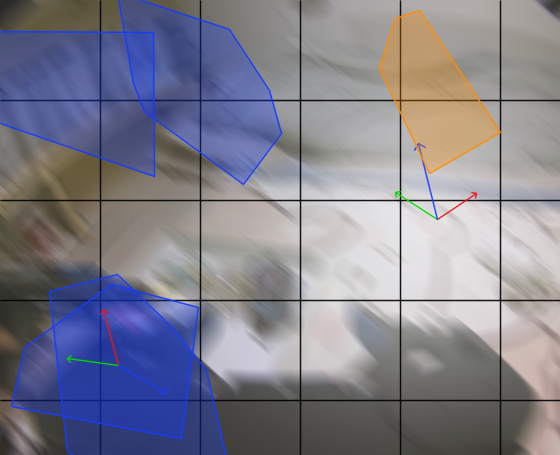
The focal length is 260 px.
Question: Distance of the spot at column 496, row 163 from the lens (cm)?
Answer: 45.5 cm.

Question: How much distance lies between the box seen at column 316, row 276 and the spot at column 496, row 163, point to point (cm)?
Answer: 54.0 cm.

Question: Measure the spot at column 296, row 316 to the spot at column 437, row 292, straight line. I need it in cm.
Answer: 19.0 cm.

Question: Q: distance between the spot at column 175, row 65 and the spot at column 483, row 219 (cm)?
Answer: 149.2 cm.

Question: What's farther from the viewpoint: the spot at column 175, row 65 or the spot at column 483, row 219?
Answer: The spot at column 175, row 65.

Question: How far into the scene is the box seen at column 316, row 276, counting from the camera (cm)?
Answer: 32.3 cm.

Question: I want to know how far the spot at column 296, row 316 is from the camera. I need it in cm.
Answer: 33.4 cm.

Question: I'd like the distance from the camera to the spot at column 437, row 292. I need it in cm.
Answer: 29.4 cm.

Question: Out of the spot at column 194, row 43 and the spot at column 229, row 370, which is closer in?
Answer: The spot at column 229, row 370.

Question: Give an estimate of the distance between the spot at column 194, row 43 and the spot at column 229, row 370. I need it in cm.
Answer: 146.4 cm.

